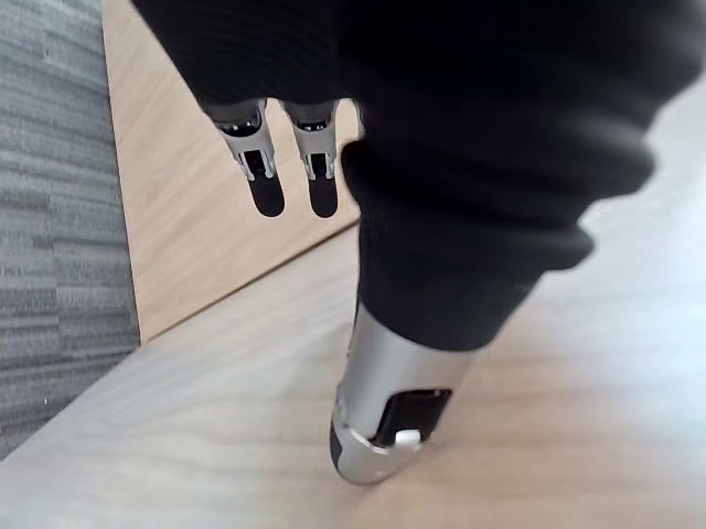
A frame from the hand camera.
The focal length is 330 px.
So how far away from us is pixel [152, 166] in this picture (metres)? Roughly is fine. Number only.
0.61
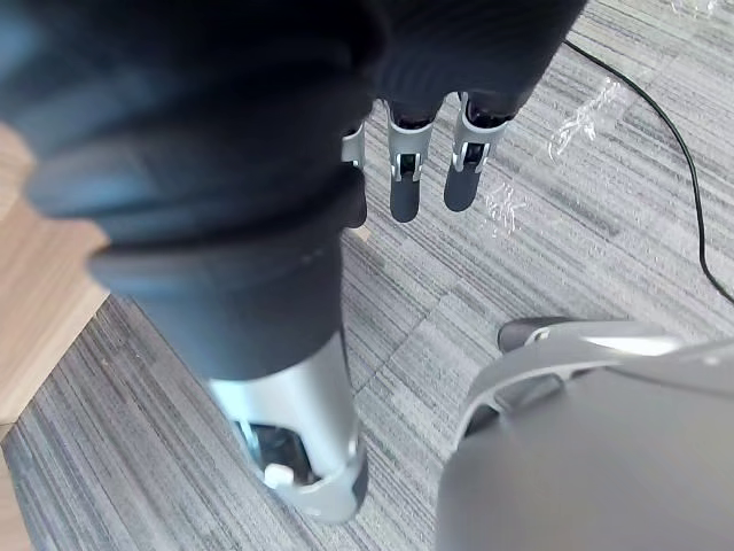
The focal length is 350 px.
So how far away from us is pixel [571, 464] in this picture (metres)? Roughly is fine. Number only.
0.17
